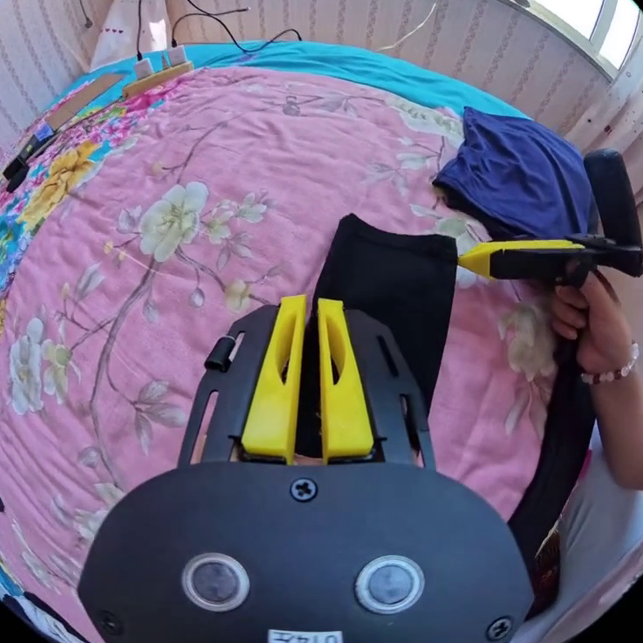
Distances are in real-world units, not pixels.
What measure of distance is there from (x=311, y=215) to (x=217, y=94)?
415mm

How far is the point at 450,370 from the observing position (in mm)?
244

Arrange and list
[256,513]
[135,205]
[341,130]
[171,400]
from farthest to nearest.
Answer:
[341,130] > [135,205] > [171,400] > [256,513]

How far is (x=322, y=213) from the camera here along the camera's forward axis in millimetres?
291

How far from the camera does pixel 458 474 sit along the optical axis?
0.698ft

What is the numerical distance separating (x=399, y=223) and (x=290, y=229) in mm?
140

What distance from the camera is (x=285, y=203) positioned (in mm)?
291

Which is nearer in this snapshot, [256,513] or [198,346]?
[256,513]

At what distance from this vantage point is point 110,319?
23.6 cm

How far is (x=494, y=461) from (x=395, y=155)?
1.471 feet

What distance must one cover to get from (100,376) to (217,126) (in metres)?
0.434

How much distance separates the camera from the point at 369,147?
0.332 metres

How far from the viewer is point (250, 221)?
28.1 centimetres

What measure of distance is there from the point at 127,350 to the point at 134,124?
1.810 ft

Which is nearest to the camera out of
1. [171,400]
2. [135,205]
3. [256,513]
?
[256,513]

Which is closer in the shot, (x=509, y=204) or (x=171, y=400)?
(x=171, y=400)

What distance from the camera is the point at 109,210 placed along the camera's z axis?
0.905ft

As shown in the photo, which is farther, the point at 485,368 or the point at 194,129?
the point at 194,129

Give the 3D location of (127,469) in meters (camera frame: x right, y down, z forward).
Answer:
(-0.219, 0.178, 0.202)

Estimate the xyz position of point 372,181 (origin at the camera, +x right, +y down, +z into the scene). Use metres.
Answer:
(0.074, -0.198, 0.311)

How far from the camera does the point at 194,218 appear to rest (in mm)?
276

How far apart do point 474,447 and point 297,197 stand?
0.366m

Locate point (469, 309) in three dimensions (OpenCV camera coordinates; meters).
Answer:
(0.177, -0.011, 0.265)
